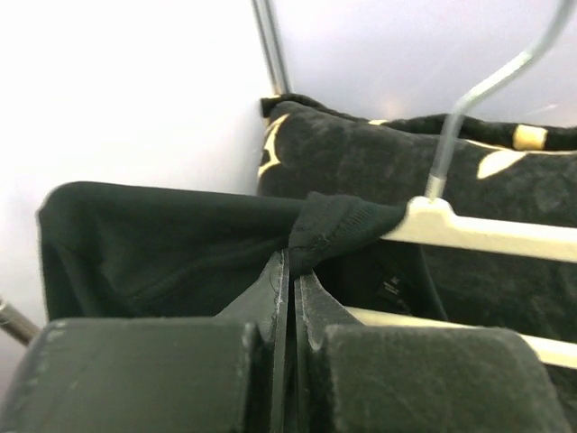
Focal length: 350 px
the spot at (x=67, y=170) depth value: 48.7 centimeters
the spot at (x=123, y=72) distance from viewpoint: 50.6 centimeters
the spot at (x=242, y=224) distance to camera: 13.7 centimeters
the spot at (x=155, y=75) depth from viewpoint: 54.1 centimeters
